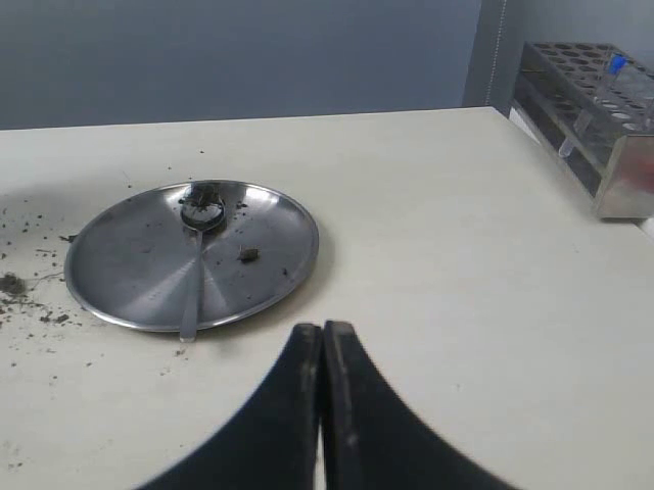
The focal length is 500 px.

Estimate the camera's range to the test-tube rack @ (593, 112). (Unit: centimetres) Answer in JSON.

{"value_cm": 48.9}

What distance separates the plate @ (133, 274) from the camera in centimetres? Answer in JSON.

{"value_cm": 40.8}

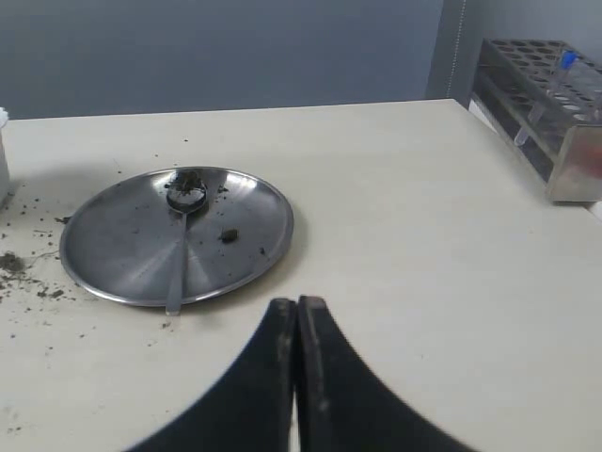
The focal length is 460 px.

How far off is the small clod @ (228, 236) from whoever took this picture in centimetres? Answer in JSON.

{"value_cm": 42.7}

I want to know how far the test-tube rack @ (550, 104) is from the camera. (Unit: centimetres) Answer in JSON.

{"value_cm": 47.9}

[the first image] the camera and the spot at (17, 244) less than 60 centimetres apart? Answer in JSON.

{"value": true}

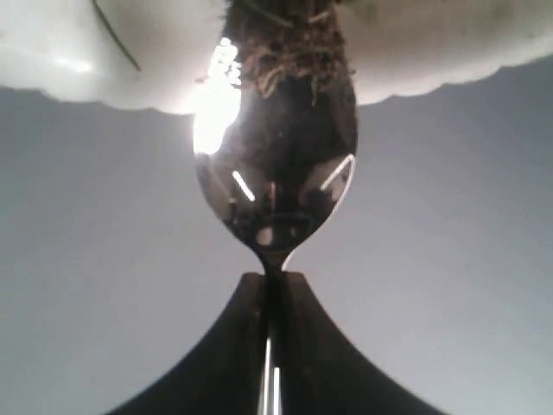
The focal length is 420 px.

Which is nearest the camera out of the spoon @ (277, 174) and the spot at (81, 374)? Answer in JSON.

{"value": "spoon @ (277, 174)"}

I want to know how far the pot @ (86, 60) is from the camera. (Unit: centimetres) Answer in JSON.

{"value_cm": 10.3}

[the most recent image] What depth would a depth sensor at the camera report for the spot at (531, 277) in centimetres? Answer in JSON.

{"value_cm": 58.3}

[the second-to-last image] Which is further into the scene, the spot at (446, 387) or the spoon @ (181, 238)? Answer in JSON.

{"value": "spoon @ (181, 238)"}

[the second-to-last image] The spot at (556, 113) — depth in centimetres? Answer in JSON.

{"value_cm": 46.8}

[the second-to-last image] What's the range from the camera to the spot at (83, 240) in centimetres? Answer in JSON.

{"value_cm": 41.2}

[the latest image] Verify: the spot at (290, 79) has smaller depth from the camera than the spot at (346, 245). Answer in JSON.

{"value": true}

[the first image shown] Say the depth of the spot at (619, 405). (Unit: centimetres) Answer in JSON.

{"value_cm": 32.0}

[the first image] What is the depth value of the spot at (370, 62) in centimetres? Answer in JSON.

{"value_cm": 92.0}

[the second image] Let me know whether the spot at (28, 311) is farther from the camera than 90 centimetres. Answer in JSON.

{"value": false}

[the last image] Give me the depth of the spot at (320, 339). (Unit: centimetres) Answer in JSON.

{"value_cm": 8.2}

